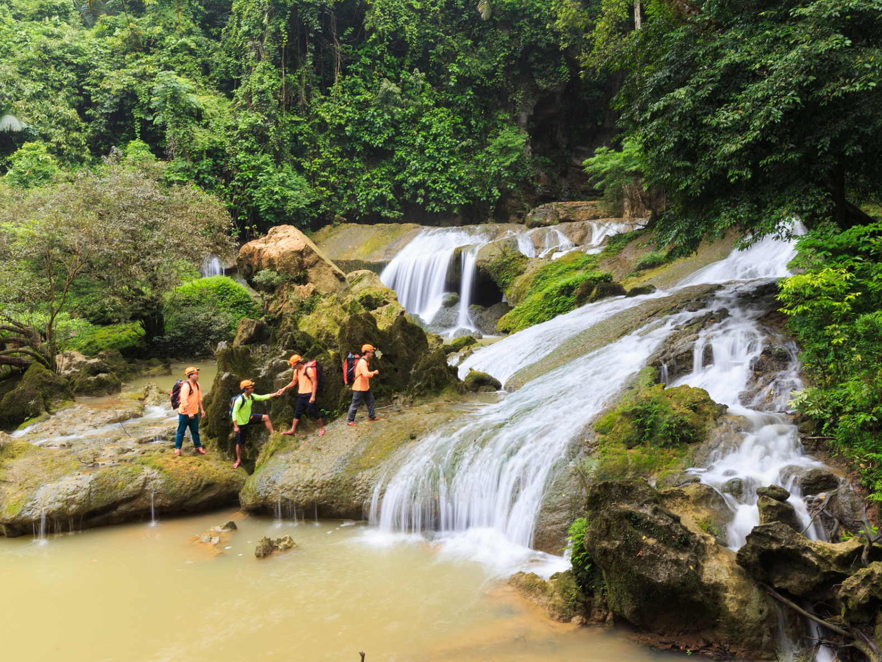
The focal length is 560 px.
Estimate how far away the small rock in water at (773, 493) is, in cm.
602.3
